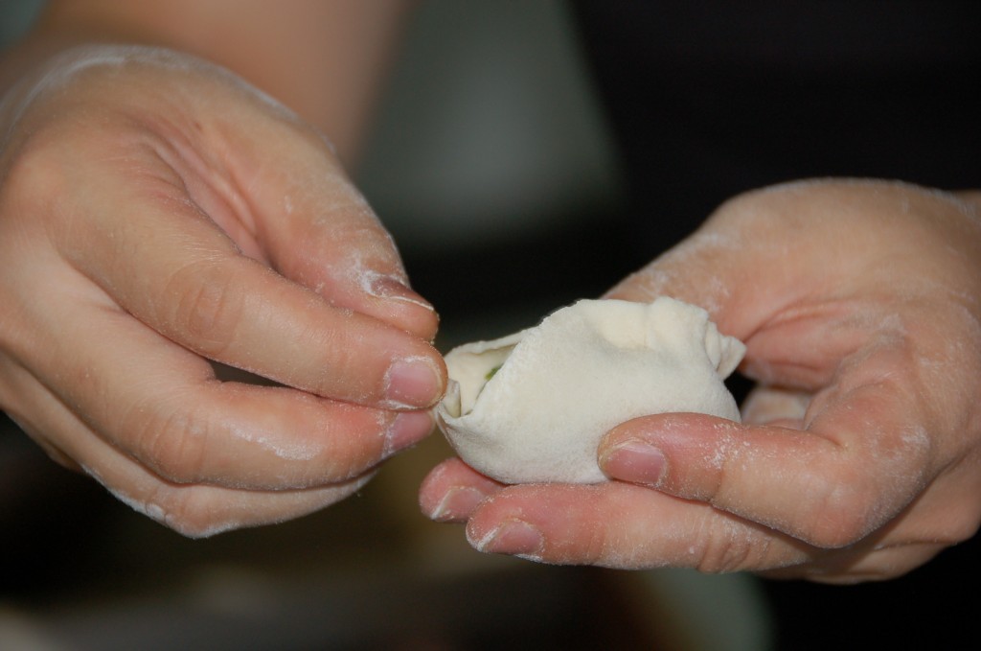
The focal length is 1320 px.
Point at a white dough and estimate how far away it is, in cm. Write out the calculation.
Location: (581, 385)
Edges: (440, 428), (740, 341)
Size in the image = √((740 − 440)² + (428 − 341)²) = 312 px
Physical size ≈ 6.0 cm
Distance = focal length × physical size ÷ size in the image = 1320 × 6.0 ÷ 312 = 25.4 cm
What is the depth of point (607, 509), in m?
0.25
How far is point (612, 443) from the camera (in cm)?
24.5
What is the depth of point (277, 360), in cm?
24.6
